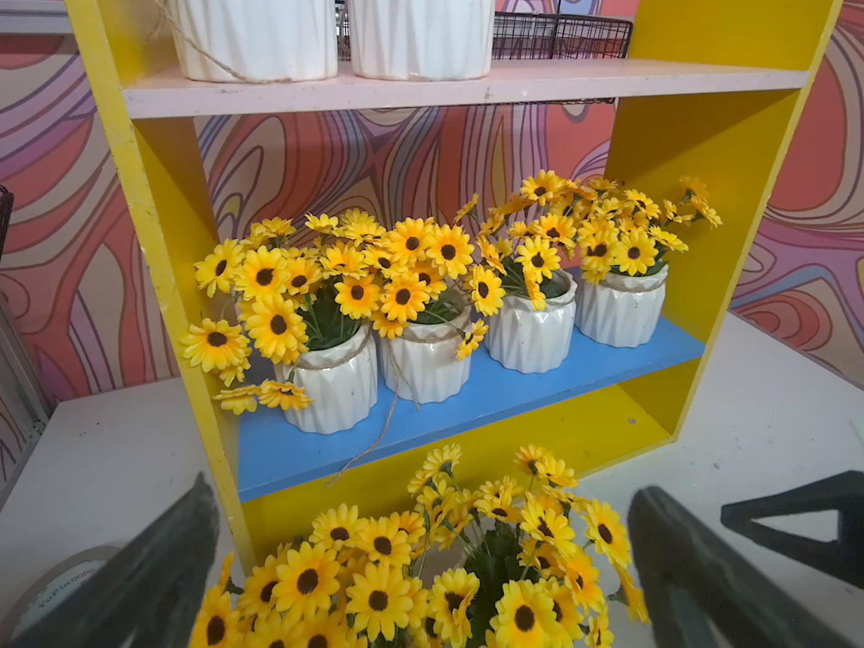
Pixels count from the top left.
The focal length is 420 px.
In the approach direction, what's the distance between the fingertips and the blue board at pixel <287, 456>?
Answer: 18.1 centimeters
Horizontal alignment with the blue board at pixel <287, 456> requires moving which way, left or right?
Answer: Left
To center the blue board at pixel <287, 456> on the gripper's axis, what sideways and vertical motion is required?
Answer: Left by 11.0 centimeters and down by 19.4 centimeters
